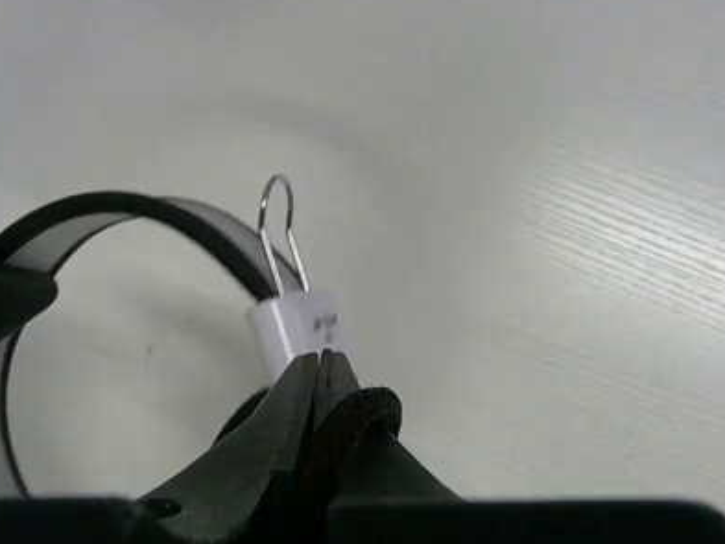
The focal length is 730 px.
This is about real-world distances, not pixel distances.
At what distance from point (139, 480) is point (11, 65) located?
0.836 ft

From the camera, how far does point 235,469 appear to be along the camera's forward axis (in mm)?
87

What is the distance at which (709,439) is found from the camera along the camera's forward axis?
1.120 feet

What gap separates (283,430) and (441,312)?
27.3cm

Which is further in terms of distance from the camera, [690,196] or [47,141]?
[47,141]

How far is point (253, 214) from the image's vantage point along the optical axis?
0.392 meters

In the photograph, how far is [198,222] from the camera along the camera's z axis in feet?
0.725

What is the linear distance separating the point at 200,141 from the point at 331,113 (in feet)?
0.246

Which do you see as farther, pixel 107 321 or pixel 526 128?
pixel 107 321

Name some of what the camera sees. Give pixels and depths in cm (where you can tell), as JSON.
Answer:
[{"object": "white slider", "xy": [299, 325], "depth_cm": 21.5}, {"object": "thin braided black cable", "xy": [386, 415]}]

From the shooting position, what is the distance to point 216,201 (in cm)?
39.6

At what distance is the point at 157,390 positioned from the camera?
389 millimetres

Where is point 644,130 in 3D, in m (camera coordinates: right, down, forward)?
(0.140, -0.071, 0.364)

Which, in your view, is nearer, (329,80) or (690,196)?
(690,196)

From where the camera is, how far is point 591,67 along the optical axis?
1.222 ft

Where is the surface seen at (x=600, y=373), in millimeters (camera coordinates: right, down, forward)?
(115, 49, 353)

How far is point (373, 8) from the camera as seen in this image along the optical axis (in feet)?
1.298

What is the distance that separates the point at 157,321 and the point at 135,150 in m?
0.098
